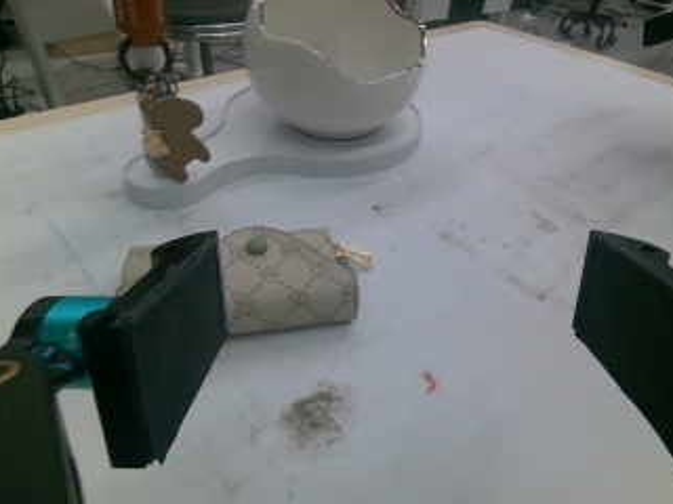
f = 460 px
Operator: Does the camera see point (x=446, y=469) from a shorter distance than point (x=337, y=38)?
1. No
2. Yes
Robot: 2
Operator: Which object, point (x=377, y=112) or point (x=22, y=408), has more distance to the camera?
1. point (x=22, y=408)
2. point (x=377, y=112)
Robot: 2
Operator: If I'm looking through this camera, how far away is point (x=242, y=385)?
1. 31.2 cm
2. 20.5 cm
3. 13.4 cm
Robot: 2
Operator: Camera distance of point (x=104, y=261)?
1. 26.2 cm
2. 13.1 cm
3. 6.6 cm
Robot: 1
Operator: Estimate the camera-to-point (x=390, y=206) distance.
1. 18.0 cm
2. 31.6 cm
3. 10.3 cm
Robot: 2
